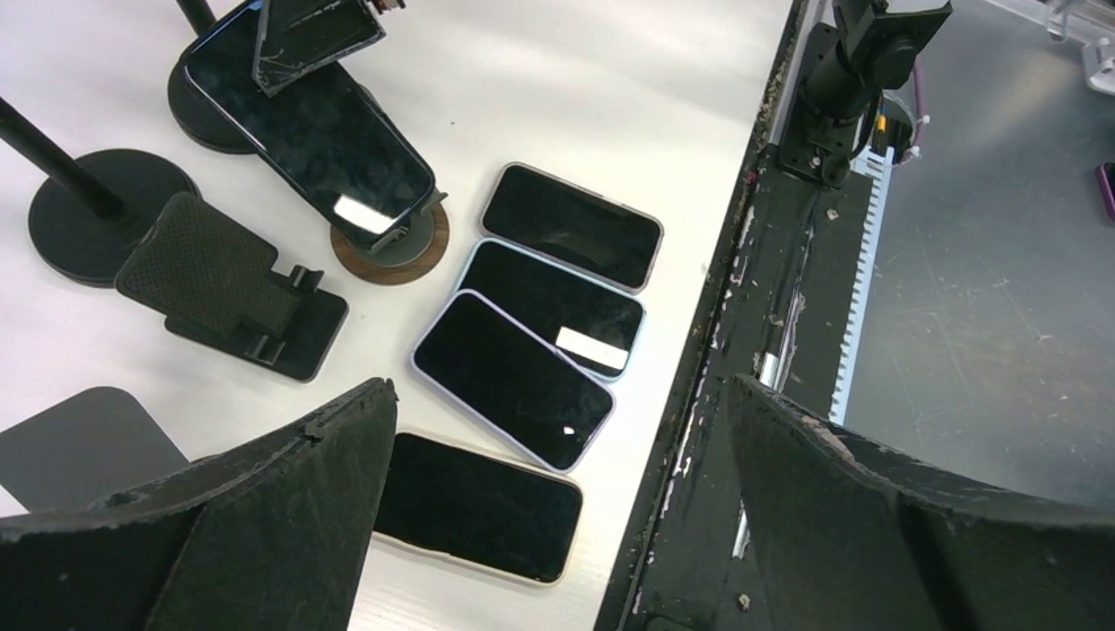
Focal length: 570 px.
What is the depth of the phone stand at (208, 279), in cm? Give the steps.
Real span ≈ 13.9 cm
Opposite edges: (144, 241), (327, 351)
Apparent span = √((327 - 144)² + (351 - 241)²) = 214 px
Distance = focal length · real span / apparent span = 570 · 13.9 / 214 = 37.0 cm
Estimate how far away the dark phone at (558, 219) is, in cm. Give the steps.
Real span ≈ 14.6 cm
Opposite edges: (493, 193), (653, 258)
Apparent span = √((653 - 493)² + (258 - 193)²) = 173 px
Distance = focal length · real span / apparent span = 570 · 14.6 / 173 = 48.1 cm
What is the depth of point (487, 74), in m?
0.528
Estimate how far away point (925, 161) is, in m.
0.581
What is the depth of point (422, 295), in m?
0.453
